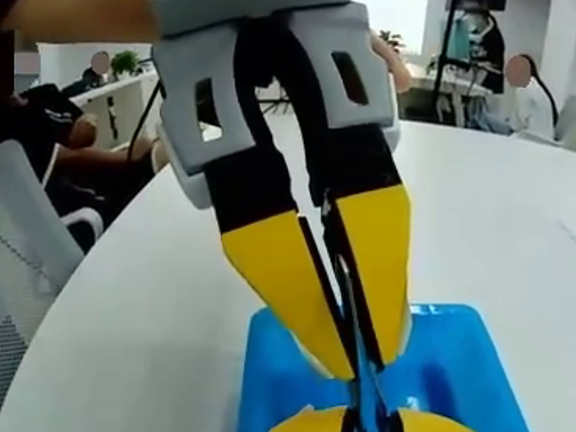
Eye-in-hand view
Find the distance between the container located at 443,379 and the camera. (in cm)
Roughly 16.4 centimetres
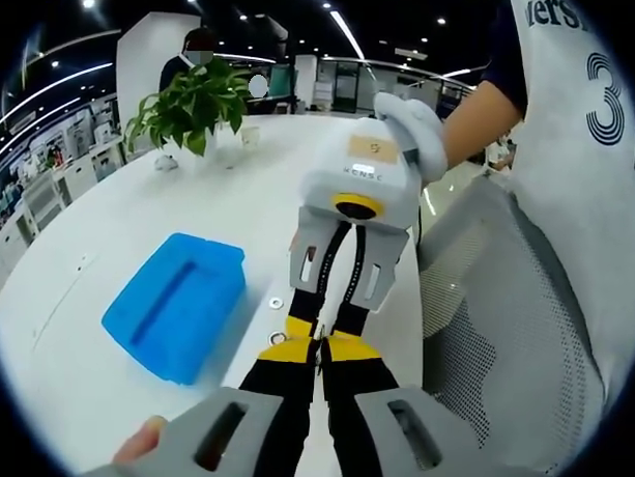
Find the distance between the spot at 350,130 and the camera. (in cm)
Roughly 10.8 centimetres
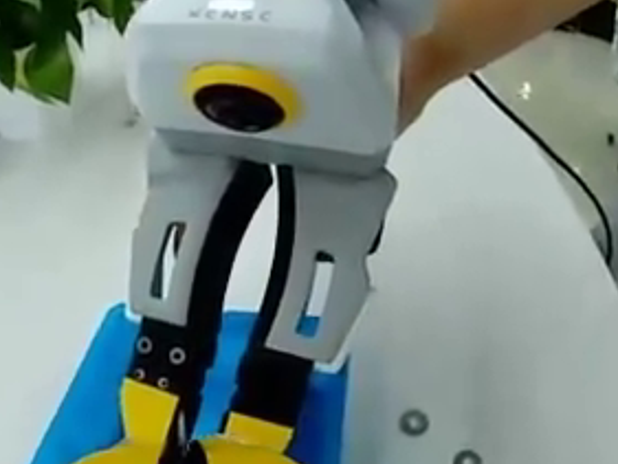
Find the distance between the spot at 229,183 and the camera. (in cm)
Roughly 15.6 centimetres
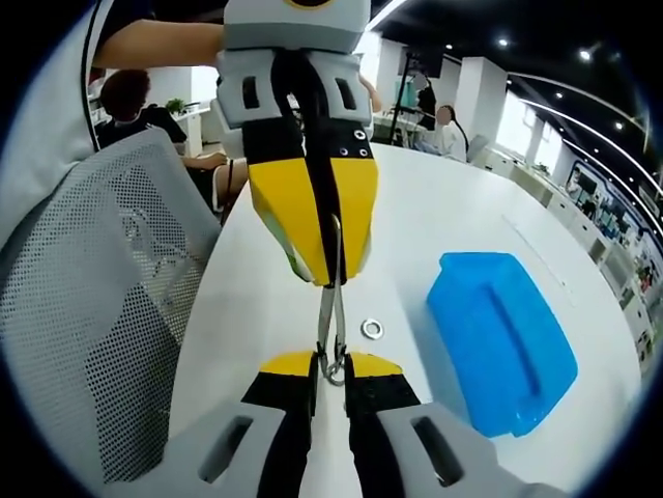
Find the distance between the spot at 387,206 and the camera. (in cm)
Roughly 34.3 centimetres
